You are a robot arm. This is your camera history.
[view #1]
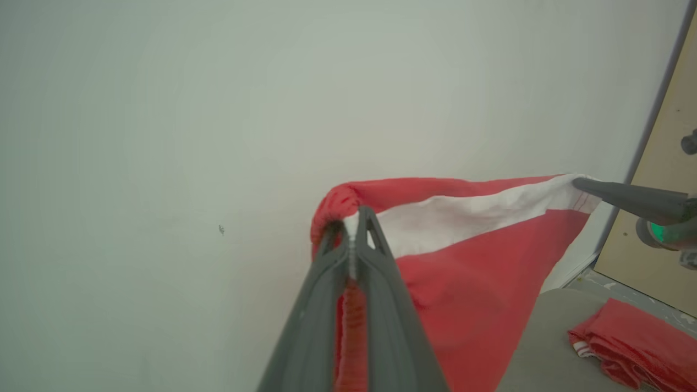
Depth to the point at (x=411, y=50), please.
30.8 cm
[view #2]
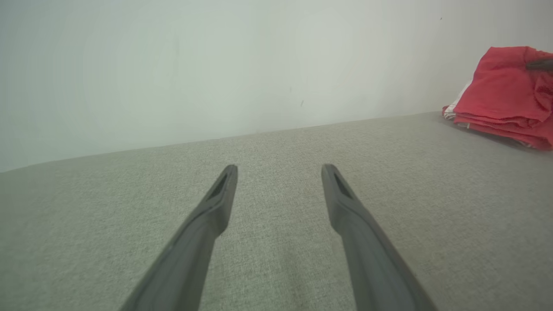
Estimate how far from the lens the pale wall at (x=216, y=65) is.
44.2 cm
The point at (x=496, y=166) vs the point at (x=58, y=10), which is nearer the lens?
the point at (x=496, y=166)
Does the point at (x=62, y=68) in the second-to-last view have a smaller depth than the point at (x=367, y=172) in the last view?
yes
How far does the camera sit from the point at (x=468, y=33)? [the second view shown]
57.7 cm
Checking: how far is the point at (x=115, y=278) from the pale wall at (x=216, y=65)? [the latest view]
42.1 cm
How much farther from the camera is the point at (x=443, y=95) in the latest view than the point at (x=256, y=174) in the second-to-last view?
41.1 cm
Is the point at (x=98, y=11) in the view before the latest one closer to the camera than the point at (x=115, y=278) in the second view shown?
no
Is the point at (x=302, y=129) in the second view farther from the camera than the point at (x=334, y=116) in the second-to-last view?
yes
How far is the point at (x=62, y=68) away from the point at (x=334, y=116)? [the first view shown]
21.2 cm
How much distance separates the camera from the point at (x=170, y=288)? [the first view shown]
23.8 cm
